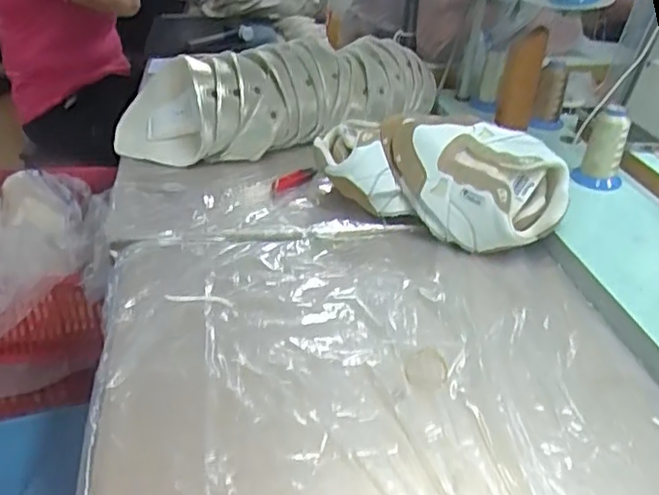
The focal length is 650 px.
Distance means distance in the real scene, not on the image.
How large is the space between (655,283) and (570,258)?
288 millimetres

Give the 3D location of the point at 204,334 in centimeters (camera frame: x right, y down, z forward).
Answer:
(-12.9, 9.0, 67.4)

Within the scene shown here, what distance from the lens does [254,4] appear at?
5.864 feet

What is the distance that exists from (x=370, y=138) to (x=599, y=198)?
35.8cm

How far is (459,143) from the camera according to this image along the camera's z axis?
0.855 m

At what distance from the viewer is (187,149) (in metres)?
0.982

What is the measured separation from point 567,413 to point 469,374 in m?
0.094

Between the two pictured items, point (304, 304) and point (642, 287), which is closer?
point (304, 304)

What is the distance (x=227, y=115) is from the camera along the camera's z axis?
969 millimetres

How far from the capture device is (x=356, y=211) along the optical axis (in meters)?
0.882

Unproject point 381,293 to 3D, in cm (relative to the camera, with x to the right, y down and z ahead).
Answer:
(5.8, 5.2, 73.6)

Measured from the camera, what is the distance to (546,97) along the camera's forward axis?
110.0 cm

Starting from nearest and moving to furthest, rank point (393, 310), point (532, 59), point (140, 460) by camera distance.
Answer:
point (140, 460) < point (393, 310) < point (532, 59)

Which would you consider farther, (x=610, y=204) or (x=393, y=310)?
(x=610, y=204)

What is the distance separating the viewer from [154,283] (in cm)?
73.8

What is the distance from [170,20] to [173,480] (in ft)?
4.579

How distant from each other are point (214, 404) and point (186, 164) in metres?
0.481

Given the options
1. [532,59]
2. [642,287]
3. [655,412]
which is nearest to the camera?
[655,412]

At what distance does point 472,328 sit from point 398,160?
0.863 feet

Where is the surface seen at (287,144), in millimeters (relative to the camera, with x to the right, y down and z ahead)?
(-66, -162, 1025)

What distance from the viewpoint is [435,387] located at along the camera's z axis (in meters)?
0.620

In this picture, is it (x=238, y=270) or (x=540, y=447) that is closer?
(x=540, y=447)

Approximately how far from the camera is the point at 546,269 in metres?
0.801
